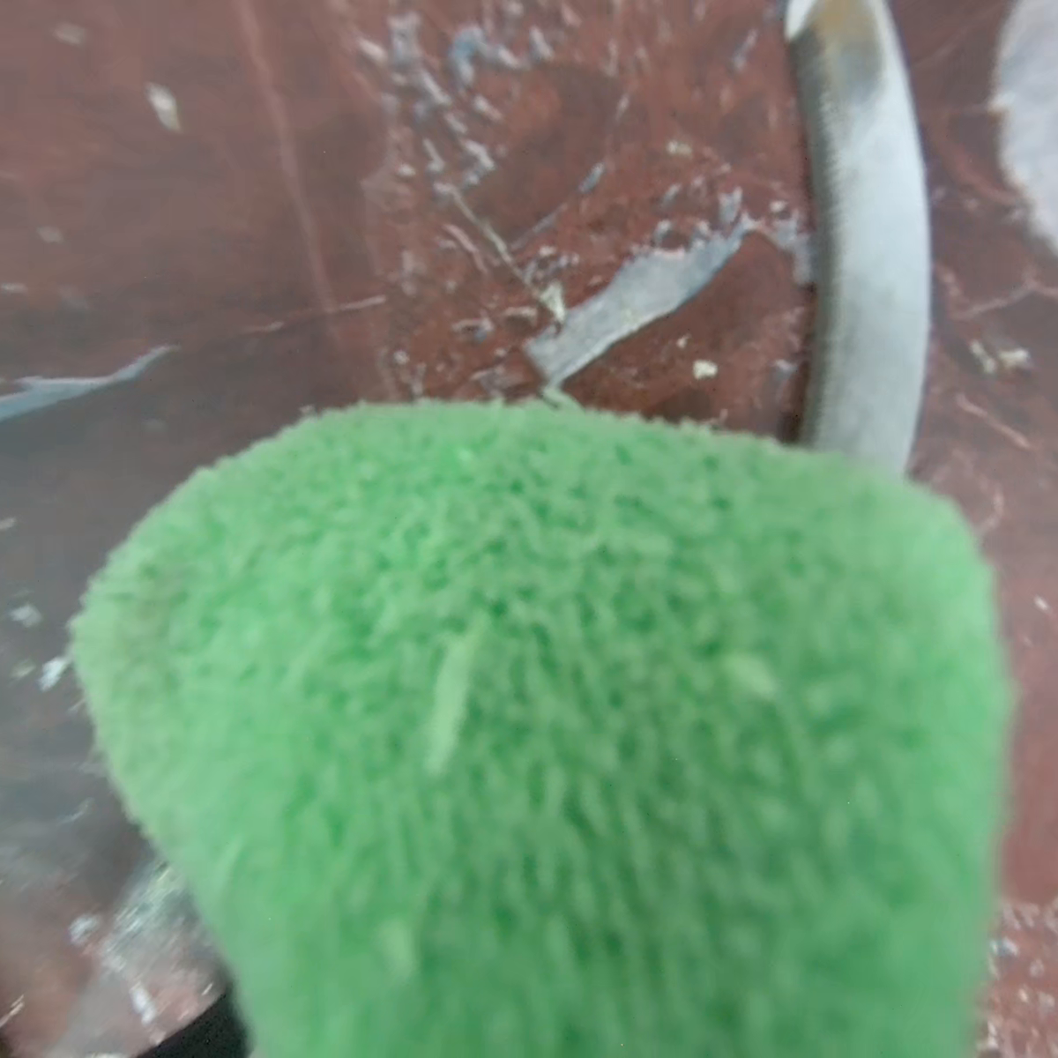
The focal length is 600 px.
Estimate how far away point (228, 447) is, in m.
0.106
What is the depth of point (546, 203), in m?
0.084
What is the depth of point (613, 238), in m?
0.085
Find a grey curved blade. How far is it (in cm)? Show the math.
Location: (872, 273)
Endpoints: (812, 238), (930, 234)
Span in pixels = √((930 - 812)² + (238 - 234)²) = 118 px
True span ≈ 1.5 cm
Distance from the camera = focal length × true span / span in pixels = 600 × 1.5 / 118 = 7.6 cm
